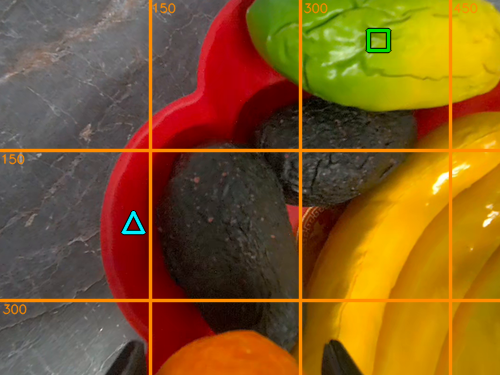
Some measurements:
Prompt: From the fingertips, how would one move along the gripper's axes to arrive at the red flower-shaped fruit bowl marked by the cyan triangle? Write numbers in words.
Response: Left three centimetres, then up two centimetres, then forward four centimetres

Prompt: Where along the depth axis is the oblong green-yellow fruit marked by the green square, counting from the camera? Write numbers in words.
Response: Eleven centimetres

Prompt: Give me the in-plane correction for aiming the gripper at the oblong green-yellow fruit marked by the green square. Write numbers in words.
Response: Right six centimetres, then up eight centimetres

